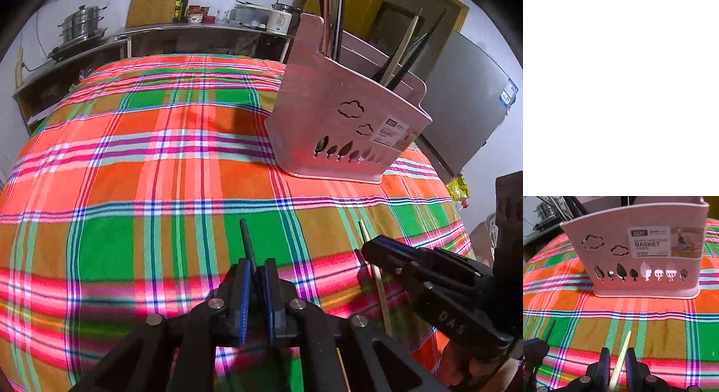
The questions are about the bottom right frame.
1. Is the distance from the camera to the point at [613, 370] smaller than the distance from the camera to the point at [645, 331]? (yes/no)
yes
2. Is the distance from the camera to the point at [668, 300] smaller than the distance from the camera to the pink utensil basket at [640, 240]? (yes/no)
no
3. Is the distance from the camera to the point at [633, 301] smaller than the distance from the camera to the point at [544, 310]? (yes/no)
yes
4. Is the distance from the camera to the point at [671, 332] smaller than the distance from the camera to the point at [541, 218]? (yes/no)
yes
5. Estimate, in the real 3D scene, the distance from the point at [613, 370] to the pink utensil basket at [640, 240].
Somewhere around 12.5 centimeters.
